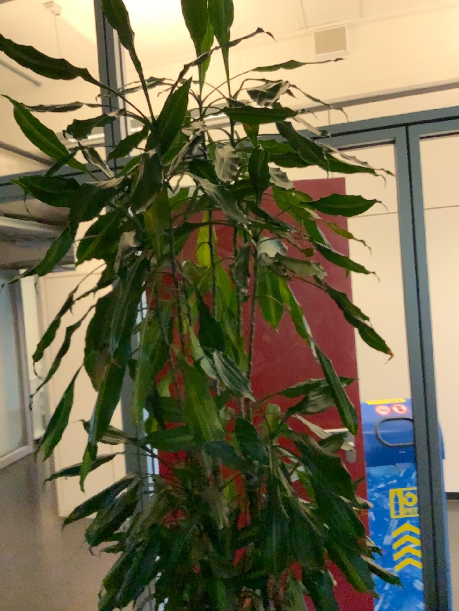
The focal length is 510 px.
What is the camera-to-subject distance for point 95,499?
1.07 meters

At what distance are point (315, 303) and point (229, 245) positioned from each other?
859 mm

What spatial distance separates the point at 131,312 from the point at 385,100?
3451mm

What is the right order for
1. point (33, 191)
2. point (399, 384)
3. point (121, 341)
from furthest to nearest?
1. point (399, 384)
2. point (33, 191)
3. point (121, 341)

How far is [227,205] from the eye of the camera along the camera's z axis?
873mm

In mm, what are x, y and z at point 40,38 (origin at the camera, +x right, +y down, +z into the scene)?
(-1302, -1810, 3562)

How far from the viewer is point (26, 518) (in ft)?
12.8

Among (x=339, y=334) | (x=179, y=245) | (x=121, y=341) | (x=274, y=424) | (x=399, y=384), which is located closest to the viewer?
(x=121, y=341)

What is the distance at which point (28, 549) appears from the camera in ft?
11.3

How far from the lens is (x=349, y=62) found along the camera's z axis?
3.81 meters

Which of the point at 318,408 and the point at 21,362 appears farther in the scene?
the point at 21,362

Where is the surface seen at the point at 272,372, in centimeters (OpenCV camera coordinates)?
(18, 31, 215)

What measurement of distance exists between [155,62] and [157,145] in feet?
10.9

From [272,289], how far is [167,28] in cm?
327

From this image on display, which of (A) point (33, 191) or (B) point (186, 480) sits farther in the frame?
(B) point (186, 480)

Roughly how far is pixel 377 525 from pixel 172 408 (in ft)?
4.63

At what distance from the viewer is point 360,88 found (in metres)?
3.81

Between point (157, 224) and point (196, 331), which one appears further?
point (196, 331)

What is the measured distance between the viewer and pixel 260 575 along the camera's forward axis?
1028 millimetres

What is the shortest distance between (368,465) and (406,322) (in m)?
0.79

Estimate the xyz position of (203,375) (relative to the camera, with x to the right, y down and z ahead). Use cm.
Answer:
(-5, 16, 110)

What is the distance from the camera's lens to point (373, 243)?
3961 millimetres

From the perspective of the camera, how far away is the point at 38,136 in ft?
3.30
